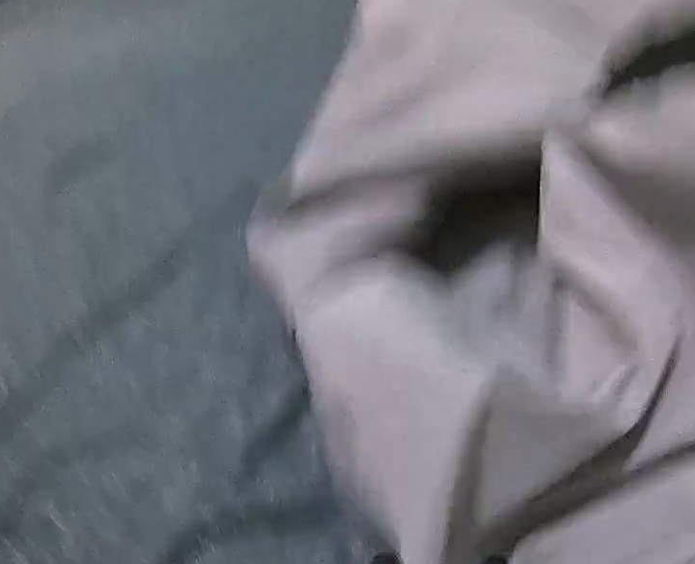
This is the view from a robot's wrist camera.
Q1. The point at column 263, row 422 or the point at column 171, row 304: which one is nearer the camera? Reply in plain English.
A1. When the point at column 263, row 422 and the point at column 171, row 304 are compared by distance to the camera, the closer is the point at column 263, row 422.

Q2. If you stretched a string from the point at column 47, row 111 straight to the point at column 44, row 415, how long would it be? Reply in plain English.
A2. From the point at column 47, row 111 to the point at column 44, row 415 it is 32.4 cm.

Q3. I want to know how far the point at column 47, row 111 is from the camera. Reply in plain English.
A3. The distance between the camera and the point at column 47, row 111 comes out to 43.7 cm.

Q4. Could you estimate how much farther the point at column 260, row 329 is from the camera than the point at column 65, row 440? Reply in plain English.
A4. The depth gap between the point at column 65, row 440 and the farther point at column 260, row 329 is 3.8 cm.

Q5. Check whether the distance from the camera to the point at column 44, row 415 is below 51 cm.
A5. Yes

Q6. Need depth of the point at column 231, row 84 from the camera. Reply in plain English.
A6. The scene depth at the point at column 231, row 84 is 43.4 cm.

